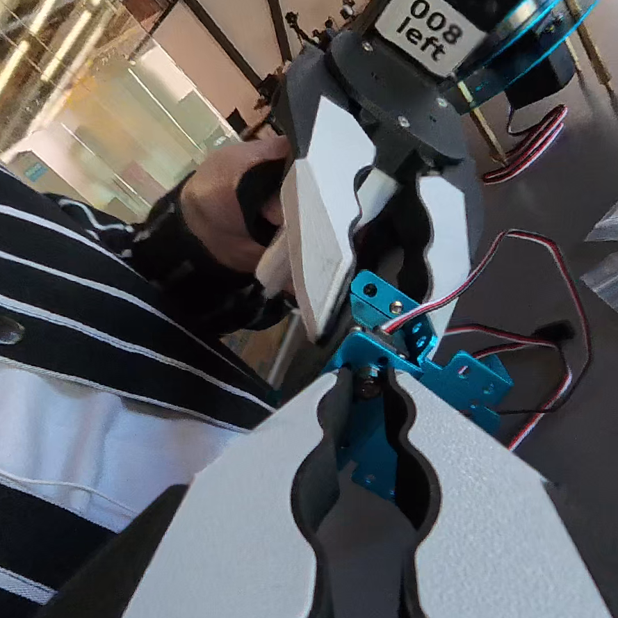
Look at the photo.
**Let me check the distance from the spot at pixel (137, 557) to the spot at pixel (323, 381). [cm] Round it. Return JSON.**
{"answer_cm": 6}

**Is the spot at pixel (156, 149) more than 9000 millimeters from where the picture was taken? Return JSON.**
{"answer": false}

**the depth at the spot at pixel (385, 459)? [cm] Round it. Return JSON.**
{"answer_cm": 15}

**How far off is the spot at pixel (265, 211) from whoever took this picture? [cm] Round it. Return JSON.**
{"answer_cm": 27}

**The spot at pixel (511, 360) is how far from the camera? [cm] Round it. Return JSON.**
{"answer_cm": 23}

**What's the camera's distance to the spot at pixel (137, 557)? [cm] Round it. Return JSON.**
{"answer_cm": 8}

